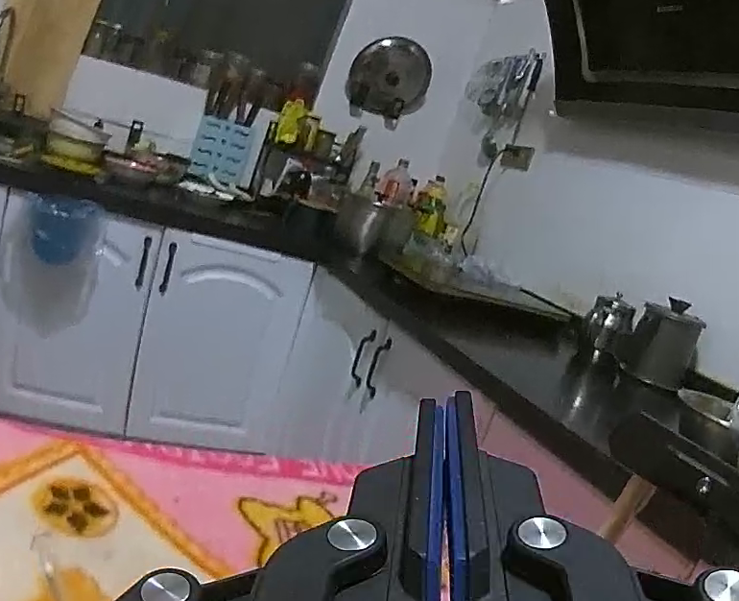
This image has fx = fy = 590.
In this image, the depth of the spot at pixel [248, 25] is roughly 1.88 m.
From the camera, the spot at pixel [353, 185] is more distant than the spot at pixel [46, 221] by 0.83 m.
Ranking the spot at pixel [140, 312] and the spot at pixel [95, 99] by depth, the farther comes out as the spot at pixel [95, 99].
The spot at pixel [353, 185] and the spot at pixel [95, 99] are 0.93 m apart.
